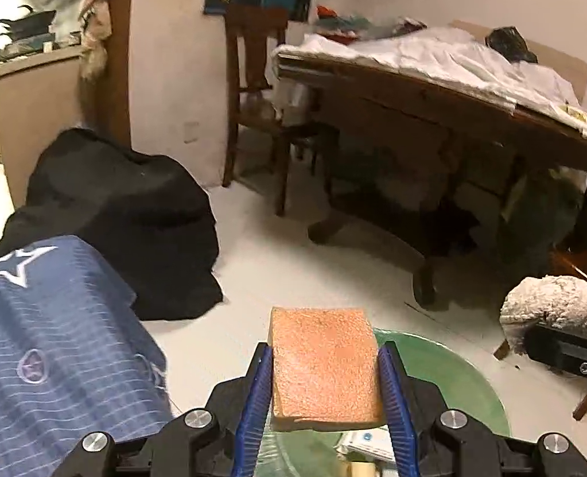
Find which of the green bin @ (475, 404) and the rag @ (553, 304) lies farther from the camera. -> The green bin.
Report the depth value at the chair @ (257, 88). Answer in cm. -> 167.5 centimeters.
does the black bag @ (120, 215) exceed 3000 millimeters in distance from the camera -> No.
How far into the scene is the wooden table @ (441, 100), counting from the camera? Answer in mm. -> 613 millimeters.
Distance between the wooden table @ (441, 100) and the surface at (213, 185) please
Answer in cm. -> 141.5 centimeters.
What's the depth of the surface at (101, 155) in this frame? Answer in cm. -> 121.9 centimeters.
